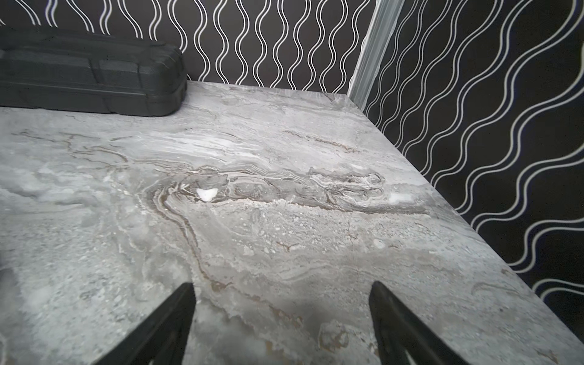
(1) Where do I need to move, side to side and up and down, to be pointing at the black case at (64, 70)?
Options: left: 264 mm, then up: 87 mm | left: 264 mm, then down: 87 mm | right: 264 mm, then up: 87 mm | right: 264 mm, then down: 87 mm
Solution: left: 264 mm, then up: 87 mm
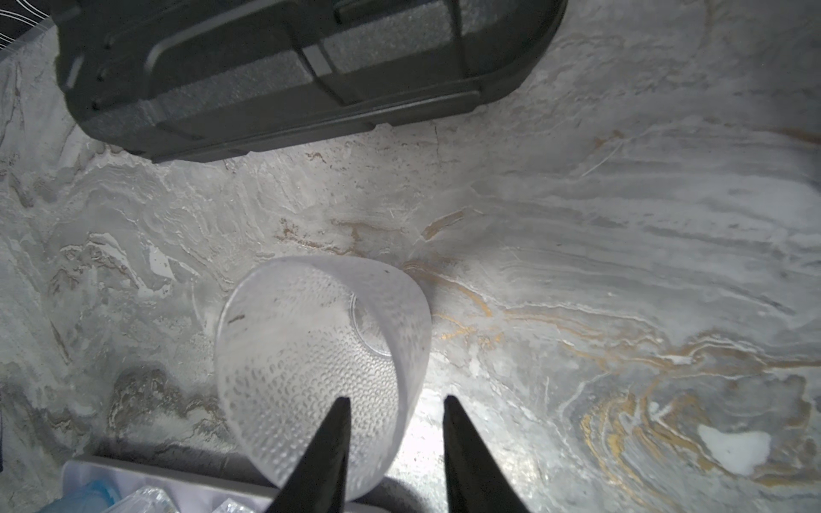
(2) Where do I need to move, side to side and up and down, to be pointing at the black case at (203, 81)?
Options: left: 81 mm, then up: 93 mm | right: 81 mm, then up: 93 mm | left: 81 mm, then down: 93 mm | right: 81 mm, then down: 93 mm
Solution: left: 81 mm, then up: 93 mm
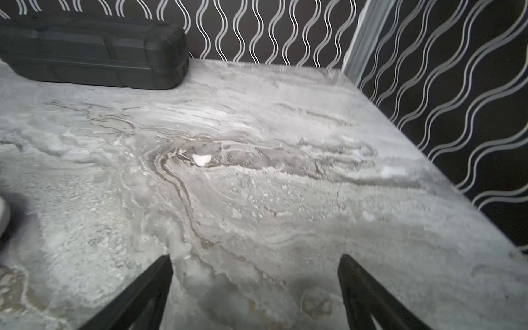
(3) Where do I need to move, side to side and up and down, to be pointing at the black case at (90, 51)?
Options: right: 231 mm, then down: 101 mm | right: 231 mm, then up: 101 mm | left: 231 mm, then up: 101 mm | left: 231 mm, then down: 101 mm
Solution: left: 231 mm, then up: 101 mm
